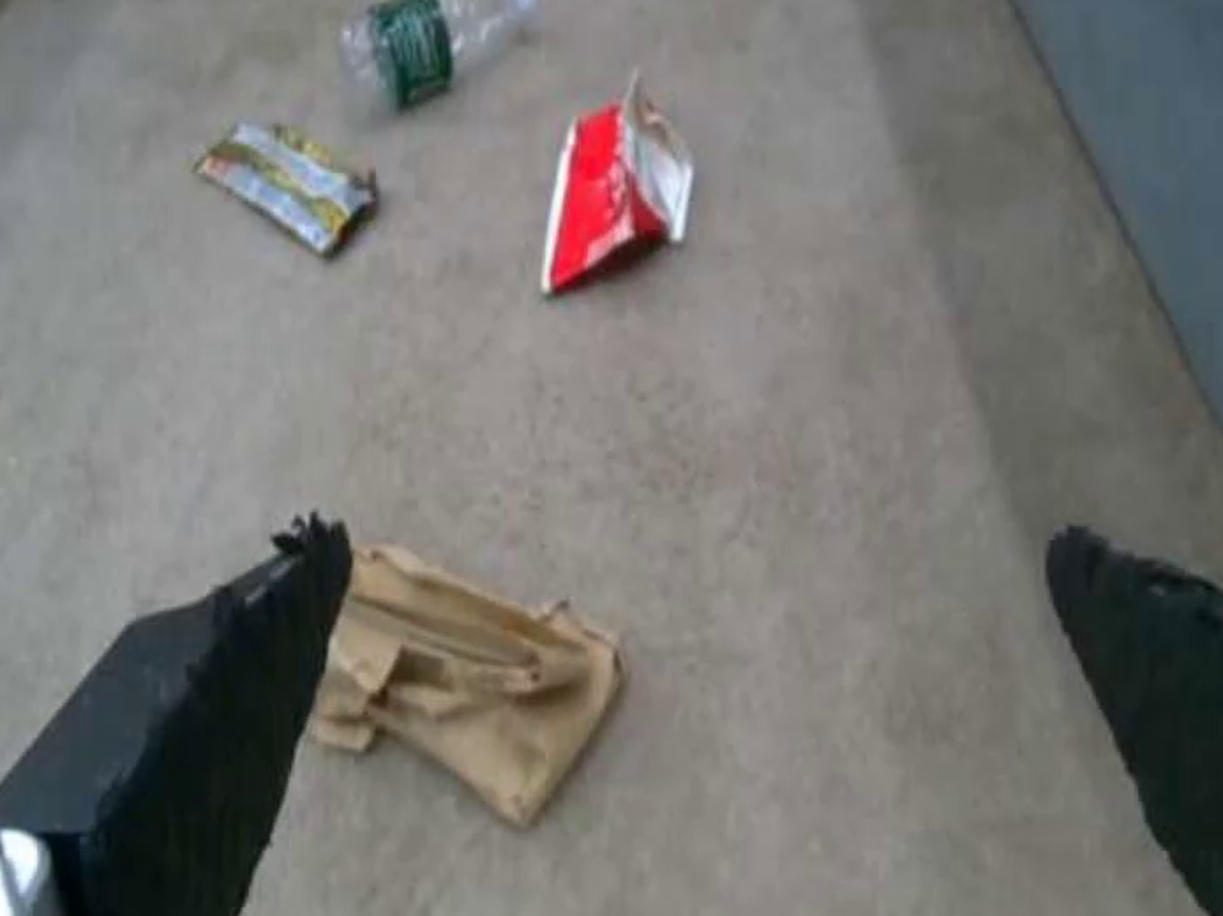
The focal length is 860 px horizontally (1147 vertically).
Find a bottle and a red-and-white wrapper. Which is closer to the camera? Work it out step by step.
Bottle: pixel (410, 45), depth ≈ 72.0 cm
Red-and-white wrapper: pixel (627, 168), depth ≈ 58.5 cm
Comparison: 58.5 < 72.0
Closer to the camera: red-and-white wrapper
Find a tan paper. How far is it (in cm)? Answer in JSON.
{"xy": [498, 689], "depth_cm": 38.6}
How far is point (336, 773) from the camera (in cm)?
41.4
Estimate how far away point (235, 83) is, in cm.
82.3
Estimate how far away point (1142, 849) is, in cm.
35.0
